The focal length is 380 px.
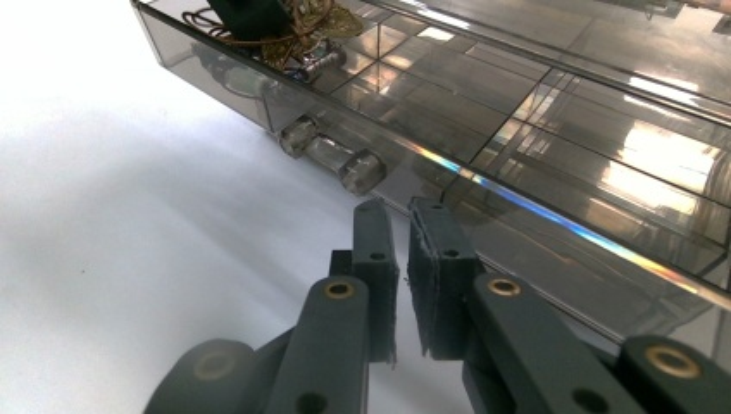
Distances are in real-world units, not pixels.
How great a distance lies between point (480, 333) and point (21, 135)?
0.311 meters

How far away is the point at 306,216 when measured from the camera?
0.204 m

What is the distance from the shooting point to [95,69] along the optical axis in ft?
0.975

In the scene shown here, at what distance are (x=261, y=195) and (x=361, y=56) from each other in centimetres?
13.7

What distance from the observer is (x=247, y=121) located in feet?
0.839

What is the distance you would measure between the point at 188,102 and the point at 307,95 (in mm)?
176

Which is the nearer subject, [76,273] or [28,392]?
[28,392]

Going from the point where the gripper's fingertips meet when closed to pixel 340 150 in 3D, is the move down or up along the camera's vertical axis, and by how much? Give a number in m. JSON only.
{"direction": "up", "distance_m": 0.027}

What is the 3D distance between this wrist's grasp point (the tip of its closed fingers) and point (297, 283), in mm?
83

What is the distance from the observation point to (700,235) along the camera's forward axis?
180mm

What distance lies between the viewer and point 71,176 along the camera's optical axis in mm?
220

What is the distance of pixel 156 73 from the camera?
0.966 ft

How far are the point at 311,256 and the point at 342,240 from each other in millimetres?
18

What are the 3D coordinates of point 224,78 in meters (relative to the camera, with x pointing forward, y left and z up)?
(0.172, 0.064, 0.059)

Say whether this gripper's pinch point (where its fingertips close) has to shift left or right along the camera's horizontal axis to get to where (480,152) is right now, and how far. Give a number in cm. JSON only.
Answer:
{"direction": "right", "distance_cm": 6.2}

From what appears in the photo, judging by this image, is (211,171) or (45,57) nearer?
(211,171)

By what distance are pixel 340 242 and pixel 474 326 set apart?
0.418 ft

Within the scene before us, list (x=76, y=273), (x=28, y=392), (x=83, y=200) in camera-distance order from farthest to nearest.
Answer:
(x=83, y=200) → (x=76, y=273) → (x=28, y=392)

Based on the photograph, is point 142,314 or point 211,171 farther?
point 211,171

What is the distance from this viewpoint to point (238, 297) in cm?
17.3

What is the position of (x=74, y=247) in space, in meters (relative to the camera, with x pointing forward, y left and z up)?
(0.189, 0.147, -0.021)

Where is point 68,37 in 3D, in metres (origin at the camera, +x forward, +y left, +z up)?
(0.332, 0.264, 0.151)

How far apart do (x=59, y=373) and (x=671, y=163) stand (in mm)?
317

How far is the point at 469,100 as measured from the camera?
0.835ft

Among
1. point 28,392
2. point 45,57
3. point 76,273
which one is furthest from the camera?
point 45,57

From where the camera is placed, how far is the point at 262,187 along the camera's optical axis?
0.217 m

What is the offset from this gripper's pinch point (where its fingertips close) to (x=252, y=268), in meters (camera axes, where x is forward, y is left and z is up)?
(0.071, 0.064, -0.024)
